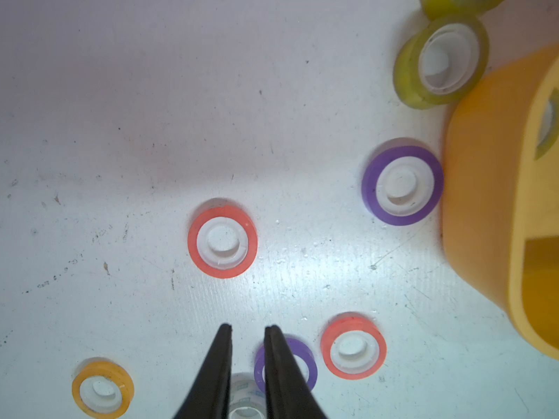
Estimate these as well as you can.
I'm curious how wide the purple roll seen at (410,208) is. Tell me briefly.
Around 0.056 metres, I'd say.
Guess how far the purple roll seen at (410,208) is from the lens. Tell me briefly.
Estimated at 0.170 metres.
